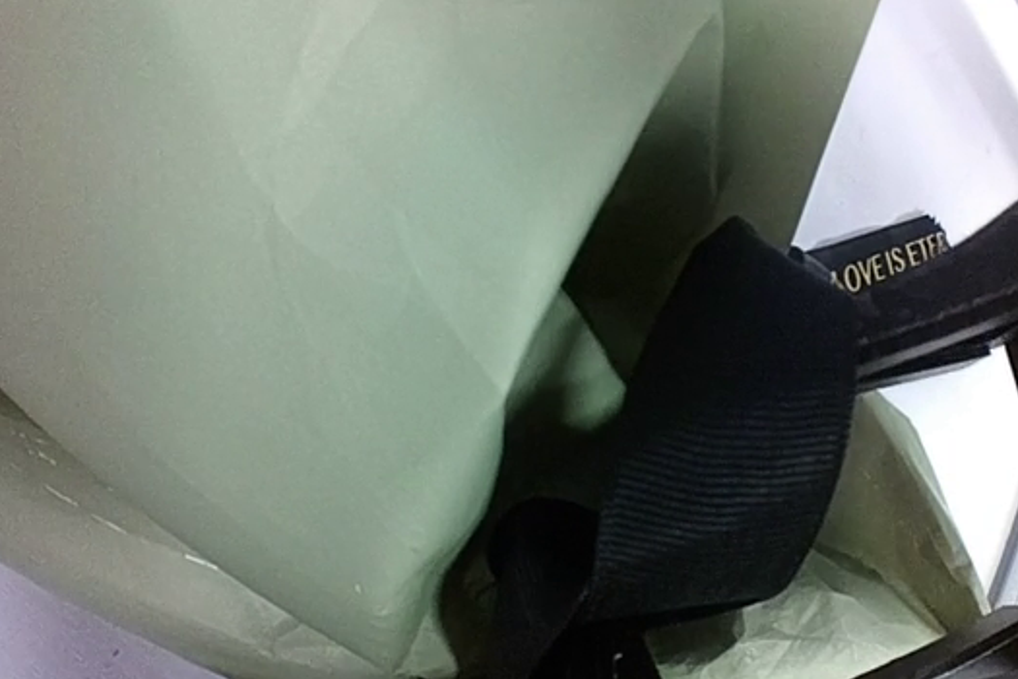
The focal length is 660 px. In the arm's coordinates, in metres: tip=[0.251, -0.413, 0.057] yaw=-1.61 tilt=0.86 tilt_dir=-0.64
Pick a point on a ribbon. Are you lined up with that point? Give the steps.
Ribbon: at (741, 416)
Spot straight below the gripper: (469, 585)
Error right in the picture ≈ -0.003 m
Error up in the picture ≈ 0.034 m
Picture right, in the arm's axes = (cos(yaw), sin(yaw)) = (cos(-1.61), sin(-1.61)) = (-0.039, -0.999)
Picture up, in the arm's axes = (-sin(yaw), cos(yaw)) = (0.999, -0.039)
Move = error right · picture right + error up · picture up = -0.003 · (-0.039, -0.999) + 0.034 · (0.999, -0.039) = (0.034, 0.002) m
New position = tip + move = (0.251, -0.413) + (0.034, 0.002) = (0.285, -0.411) m
Distance to move = √(0.034² + 0.002²) = 0.034 m
Lined up (within 0.02 m)? 0.034 ≥ 0.02, so no
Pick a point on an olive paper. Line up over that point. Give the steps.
Olive paper: at (344, 202)
Spot straight below the gripper: (469, 585)
Error right in the picture ≈ -0.049 m
Error up in the picture ≈ 0.047 m
Picture right, in the arm's axes = (cos(yaw), sin(yaw)) = (cos(-1.61), sin(-1.61)) = (-0.039, -0.999)
Picture up, in the arm's axes = (-sin(yaw), cos(yaw)) = (0.999, -0.039)
Move = error right · picture right + error up · picture up = -0.049 · (-0.039, -0.999) + 0.047 · (0.999, -0.039) = (0.049, 0.047) m
New position = tip + move = (0.251, -0.413) + (0.049, 0.047) = (0.300, -0.366) m
Distance to move = √(0.049² + 0.047²) = 0.068 m
Lined up before the move (within 0.02 m)? 0.068 ≥ 0.02, so no
